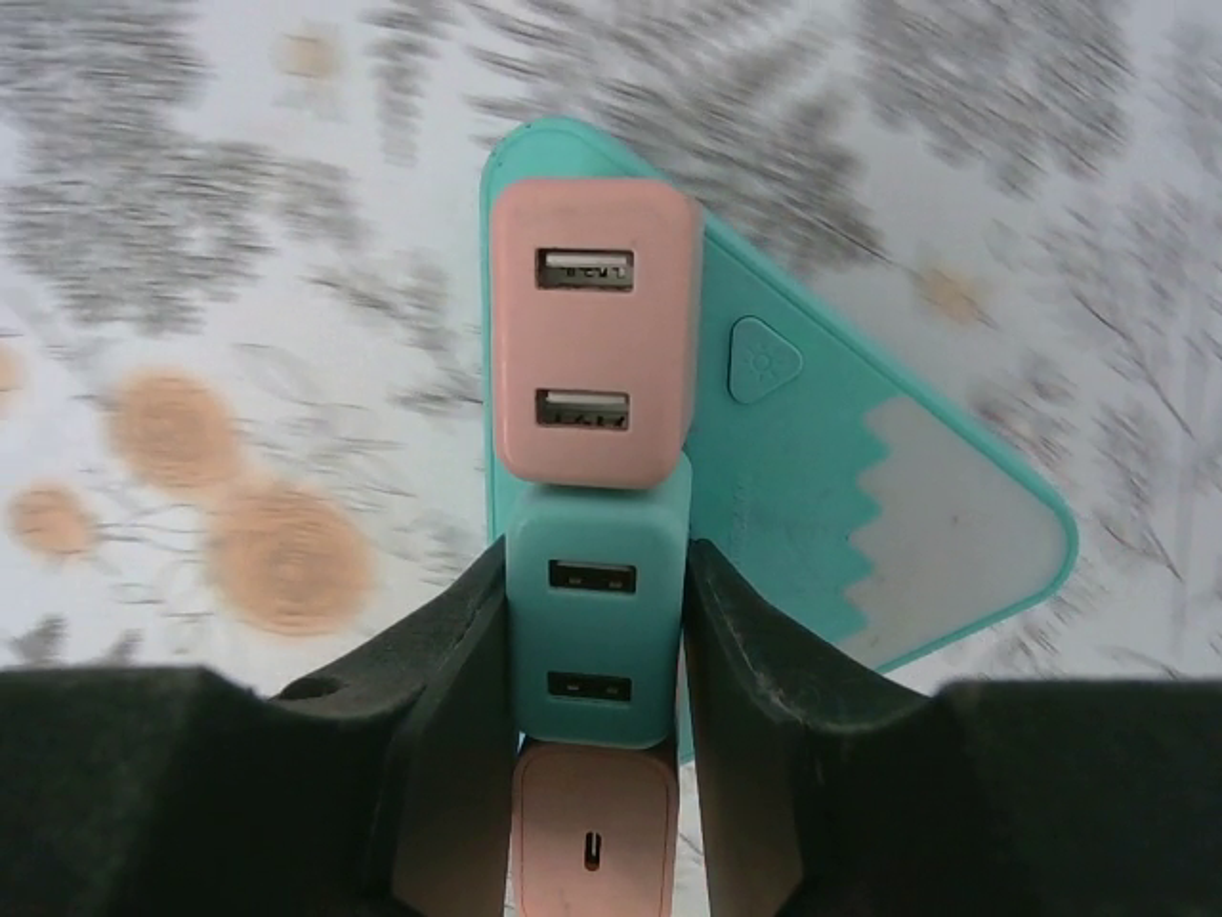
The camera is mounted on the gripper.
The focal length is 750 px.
Next, the distance between the teal plug at pixel (594,650) and the teal triangular socket at pixel (841,478). (in inches) Format: JSON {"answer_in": 2.4}
Estimate the teal plug at pixel (594,650)'s real width, not how big it looks in the image. (in inches) Format: JSON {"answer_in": 1.0}
Let me know the depth of the pink plug at pixel (594,337). (in inches) Format: JSON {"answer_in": 3.8}
